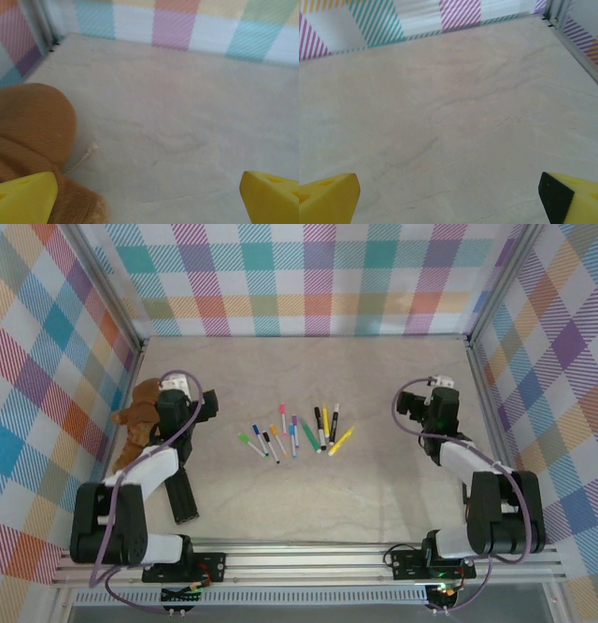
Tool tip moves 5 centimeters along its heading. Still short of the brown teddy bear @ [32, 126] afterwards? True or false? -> True
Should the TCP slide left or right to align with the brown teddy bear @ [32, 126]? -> Left
